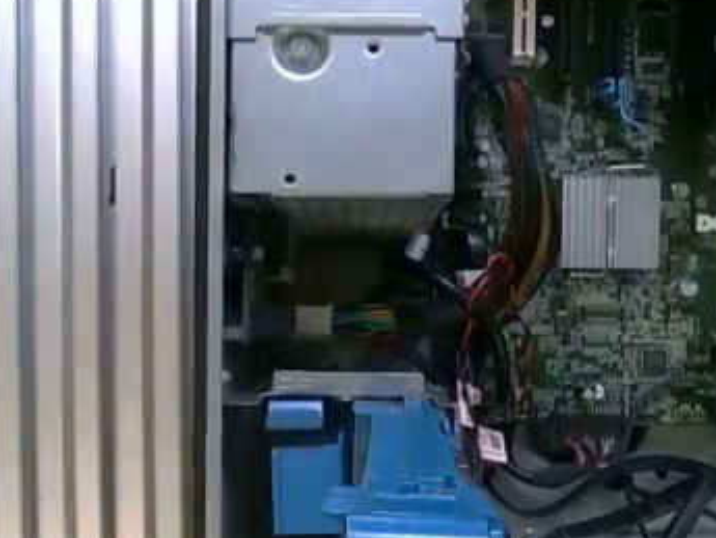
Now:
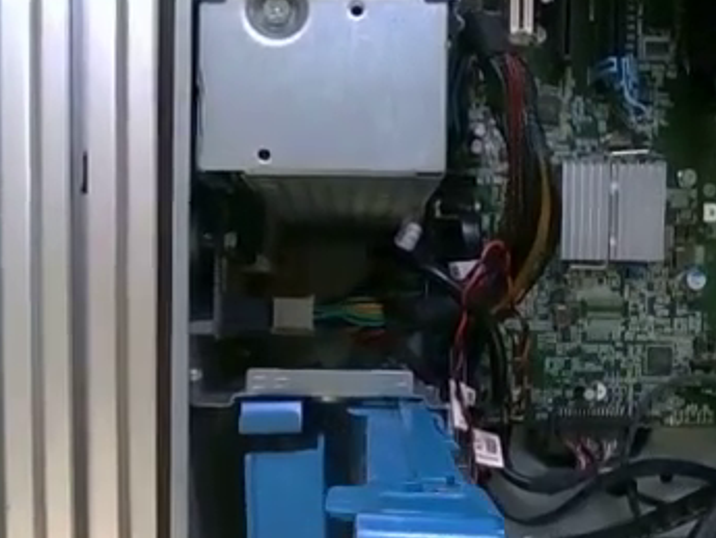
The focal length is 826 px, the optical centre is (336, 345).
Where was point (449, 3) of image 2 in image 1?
[457, 41]
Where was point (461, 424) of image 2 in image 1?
[467, 422]
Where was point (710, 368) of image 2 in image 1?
[703, 370]
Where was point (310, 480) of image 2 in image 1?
[330, 473]
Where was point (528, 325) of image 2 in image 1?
[530, 329]
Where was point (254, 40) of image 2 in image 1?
[281, 76]
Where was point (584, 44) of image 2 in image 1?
[583, 65]
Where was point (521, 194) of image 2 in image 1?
[524, 209]
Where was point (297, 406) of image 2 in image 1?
[319, 404]
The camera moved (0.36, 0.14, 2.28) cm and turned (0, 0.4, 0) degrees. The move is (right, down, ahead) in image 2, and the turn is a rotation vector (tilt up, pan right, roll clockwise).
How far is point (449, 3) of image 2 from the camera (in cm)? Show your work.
Same point in image 1: (457, 41)
Lens distortion: small
Corrected for the turn = (457, 41) rotated by (0, -0.4, 0) degrees = (451, 41)
Disparity in y = 41 - 3 = 38 px
Pixels from centre = 41 - 345 = -304 px
Depth = (focal length * move down - pixels from centre * move ahead) / disparity = (826 * 0.14 - (-304) * 2.28) / 38 = (115.64 - (-693.12)) / 38 = 808.76 / 38 = 21.3 cm
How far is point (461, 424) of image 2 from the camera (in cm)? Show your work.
Same point in image 1: (467, 422)
Lens distortion: small
Corrected for the turn = (467, 422) rotated by (0, -0.4, 0) degrees = (461, 422)
Disparity in y = 422 - 424 = -2 px, too small to triangulate
Depth by eye ≈ 29.9 cm
